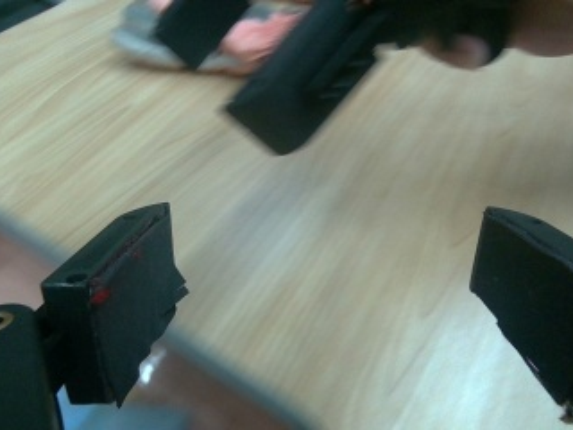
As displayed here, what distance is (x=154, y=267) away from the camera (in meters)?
0.086

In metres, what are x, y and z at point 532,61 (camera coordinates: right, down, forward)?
(0.247, -0.154, 0.386)

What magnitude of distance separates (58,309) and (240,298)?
0.579ft

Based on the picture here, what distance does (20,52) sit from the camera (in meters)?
0.379

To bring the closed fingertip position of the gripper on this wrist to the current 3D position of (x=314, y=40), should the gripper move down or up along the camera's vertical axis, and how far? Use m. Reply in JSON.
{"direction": "up", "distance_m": 0.059}

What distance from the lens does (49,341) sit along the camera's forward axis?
2.47 inches

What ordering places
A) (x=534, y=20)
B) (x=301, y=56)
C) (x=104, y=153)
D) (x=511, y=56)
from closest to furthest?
1. (x=301, y=56)
2. (x=534, y=20)
3. (x=104, y=153)
4. (x=511, y=56)

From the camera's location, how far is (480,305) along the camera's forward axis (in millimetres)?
236

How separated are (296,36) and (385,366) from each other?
177 millimetres

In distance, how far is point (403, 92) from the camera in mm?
353

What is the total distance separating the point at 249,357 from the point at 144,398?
0.057m

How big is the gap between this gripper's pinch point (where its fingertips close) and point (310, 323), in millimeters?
127

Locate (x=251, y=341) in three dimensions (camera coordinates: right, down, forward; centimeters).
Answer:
(-2.0, 7.2, 22.1)

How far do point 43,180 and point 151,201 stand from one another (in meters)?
0.085

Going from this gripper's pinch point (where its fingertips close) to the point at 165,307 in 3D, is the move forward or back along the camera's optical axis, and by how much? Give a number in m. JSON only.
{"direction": "back", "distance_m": 0.021}

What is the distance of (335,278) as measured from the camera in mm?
245

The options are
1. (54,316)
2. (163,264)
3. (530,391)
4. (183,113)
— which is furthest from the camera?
(183,113)

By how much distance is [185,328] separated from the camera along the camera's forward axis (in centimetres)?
22.4

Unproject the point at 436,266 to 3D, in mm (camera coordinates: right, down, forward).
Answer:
(97, 33, 251)

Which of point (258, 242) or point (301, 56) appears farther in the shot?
point (258, 242)

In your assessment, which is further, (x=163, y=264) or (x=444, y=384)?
(x=444, y=384)

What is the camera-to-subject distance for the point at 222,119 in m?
0.328

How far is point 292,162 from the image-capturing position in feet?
0.989

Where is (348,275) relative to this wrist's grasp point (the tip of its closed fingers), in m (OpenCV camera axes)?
(0.029, 0.030, 0.133)

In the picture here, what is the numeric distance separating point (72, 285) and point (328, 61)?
0.091m

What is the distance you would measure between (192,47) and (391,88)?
240 mm

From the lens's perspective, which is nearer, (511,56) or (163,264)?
(163,264)
